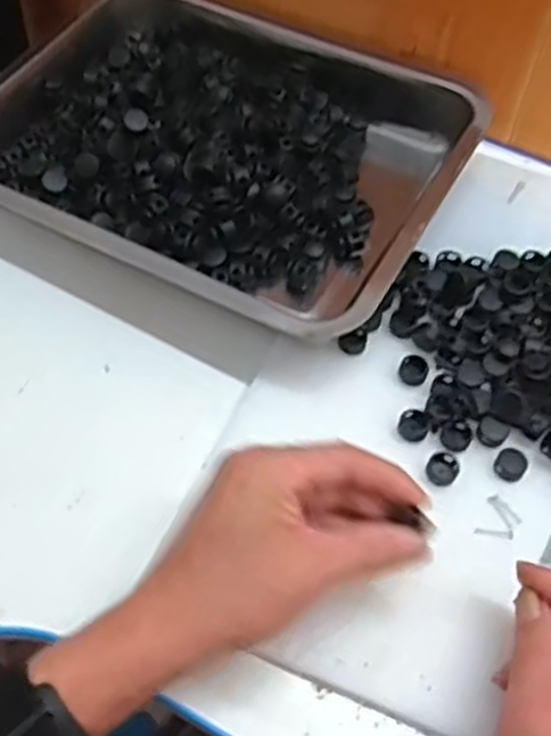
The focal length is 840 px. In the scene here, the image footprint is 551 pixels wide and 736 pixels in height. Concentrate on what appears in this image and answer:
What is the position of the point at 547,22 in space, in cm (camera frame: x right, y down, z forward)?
(17.5, -22.3, 53.9)

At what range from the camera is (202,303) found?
1.687ft

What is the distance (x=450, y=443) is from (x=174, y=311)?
18.3 centimetres

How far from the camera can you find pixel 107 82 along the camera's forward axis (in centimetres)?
60.1

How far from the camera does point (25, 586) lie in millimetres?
434

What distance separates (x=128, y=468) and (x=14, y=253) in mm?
170

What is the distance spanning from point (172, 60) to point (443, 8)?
0.20 metres

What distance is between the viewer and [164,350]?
0.51 metres

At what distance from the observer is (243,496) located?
14.50 inches

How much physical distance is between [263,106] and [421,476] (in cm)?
27.2

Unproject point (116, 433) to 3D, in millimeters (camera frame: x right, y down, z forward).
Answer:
(-91, 37, 483)

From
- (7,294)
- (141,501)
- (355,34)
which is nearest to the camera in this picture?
(141,501)

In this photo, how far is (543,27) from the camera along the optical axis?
1.786ft

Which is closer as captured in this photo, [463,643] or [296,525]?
[296,525]

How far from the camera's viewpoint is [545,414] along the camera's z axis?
47.0 cm

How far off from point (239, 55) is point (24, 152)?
175 millimetres

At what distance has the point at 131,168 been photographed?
1.807 ft

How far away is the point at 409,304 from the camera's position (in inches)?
20.24

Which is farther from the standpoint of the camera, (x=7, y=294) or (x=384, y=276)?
(x=7, y=294)

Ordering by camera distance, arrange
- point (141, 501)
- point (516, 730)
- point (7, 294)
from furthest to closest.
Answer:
point (7, 294)
point (141, 501)
point (516, 730)

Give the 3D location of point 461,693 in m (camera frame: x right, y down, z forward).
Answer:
(0.088, 0.154, 0.401)

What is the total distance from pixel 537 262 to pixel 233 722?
329 millimetres

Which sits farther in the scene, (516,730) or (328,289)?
(328,289)
